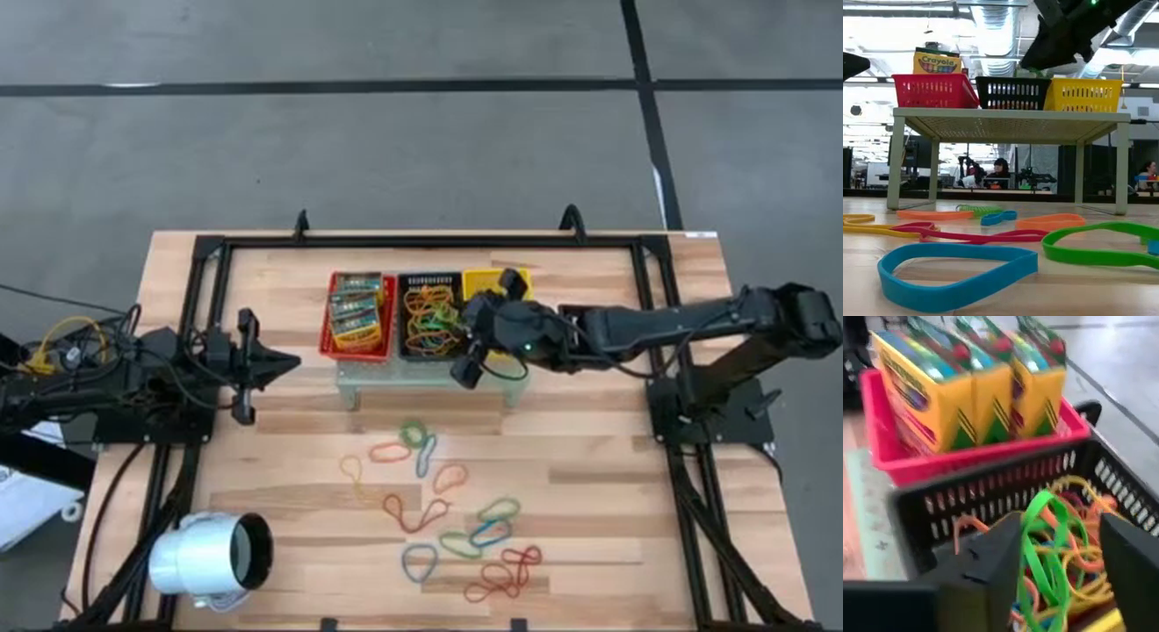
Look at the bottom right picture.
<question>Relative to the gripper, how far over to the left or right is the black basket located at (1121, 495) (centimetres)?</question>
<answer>Right 5.3 centimetres</answer>
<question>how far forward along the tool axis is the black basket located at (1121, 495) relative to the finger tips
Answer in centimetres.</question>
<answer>9.4 centimetres</answer>
